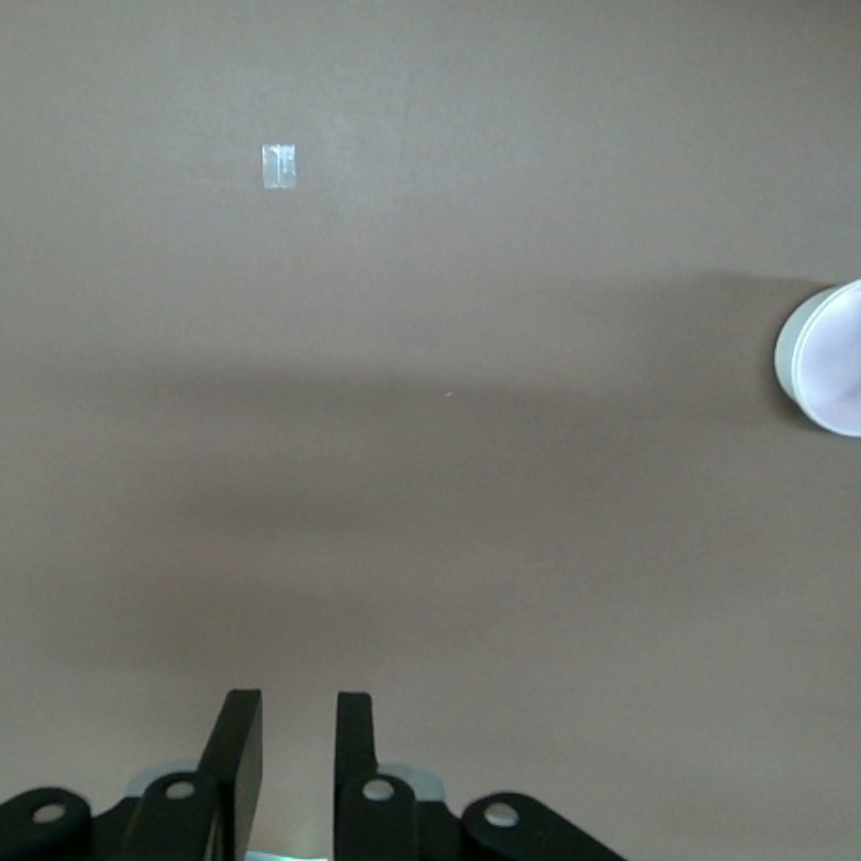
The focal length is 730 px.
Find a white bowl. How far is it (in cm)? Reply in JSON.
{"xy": [828, 347], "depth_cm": 56.0}
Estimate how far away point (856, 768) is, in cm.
70.1
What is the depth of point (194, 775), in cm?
11.9
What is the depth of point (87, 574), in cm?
64.3
